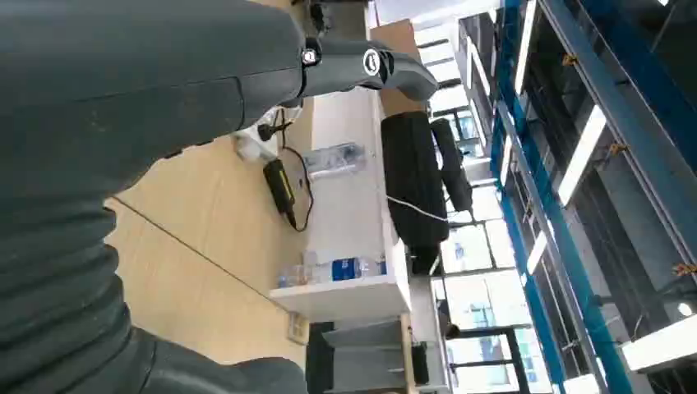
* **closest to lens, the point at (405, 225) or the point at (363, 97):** point at (405, 225)
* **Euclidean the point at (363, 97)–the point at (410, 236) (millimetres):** 544
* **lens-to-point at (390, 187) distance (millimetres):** 750
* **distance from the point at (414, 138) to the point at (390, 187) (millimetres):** 131
